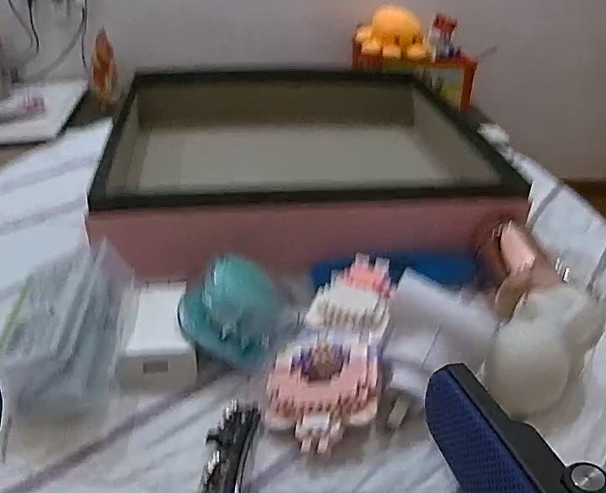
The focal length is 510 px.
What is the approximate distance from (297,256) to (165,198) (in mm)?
85

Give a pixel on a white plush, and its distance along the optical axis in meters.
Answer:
(545, 343), 0.221 meters

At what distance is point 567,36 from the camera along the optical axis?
5.003 feet

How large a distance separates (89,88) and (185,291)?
130.7 centimetres

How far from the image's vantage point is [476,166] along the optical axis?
36.7cm

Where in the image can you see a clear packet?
(62, 329)

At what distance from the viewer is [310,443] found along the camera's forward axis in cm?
20.5

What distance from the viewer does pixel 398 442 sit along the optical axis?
0.222 m

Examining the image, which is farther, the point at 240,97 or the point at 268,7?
the point at 268,7

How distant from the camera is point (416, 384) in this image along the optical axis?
0.727 ft

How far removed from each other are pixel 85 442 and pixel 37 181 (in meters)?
0.262

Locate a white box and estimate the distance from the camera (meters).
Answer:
(157, 348), 0.230 meters

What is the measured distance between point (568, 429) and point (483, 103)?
1.593 meters

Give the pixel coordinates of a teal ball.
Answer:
[229,318]

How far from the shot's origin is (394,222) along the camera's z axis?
1.000 ft

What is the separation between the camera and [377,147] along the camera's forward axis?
0.459 meters

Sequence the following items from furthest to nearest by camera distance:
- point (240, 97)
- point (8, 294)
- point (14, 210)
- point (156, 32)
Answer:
point (156, 32), point (240, 97), point (14, 210), point (8, 294)

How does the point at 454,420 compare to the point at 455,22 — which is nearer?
the point at 454,420

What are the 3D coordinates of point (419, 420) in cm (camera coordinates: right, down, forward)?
(5.8, 8.2, 23.2)

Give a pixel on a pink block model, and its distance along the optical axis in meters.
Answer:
(328,364), 0.229 meters

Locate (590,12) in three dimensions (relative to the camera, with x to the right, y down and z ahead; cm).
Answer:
(106.0, -78.6, 148.0)

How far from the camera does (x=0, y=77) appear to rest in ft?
3.960

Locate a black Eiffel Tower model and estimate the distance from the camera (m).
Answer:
(225, 492), 0.186 m
